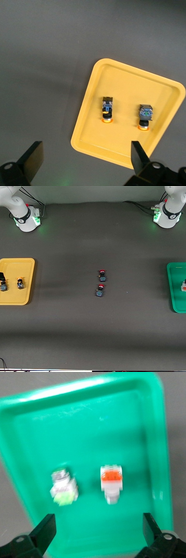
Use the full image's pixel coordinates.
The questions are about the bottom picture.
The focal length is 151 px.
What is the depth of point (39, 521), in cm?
28.8
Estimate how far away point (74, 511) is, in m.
0.314
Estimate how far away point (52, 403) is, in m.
0.231
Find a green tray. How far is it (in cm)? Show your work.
Location: (100, 422)
Edge pixels: (14, 487), (168, 452)
Size in pixels = sqrt((168 - 14)^2 + (487 - 452)^2) = 158 px
Actual size: about 26.9 cm
Distance from the camera = focal length * actual size / size in pixels = 151 * 26.9 / 158 = 25.7 cm
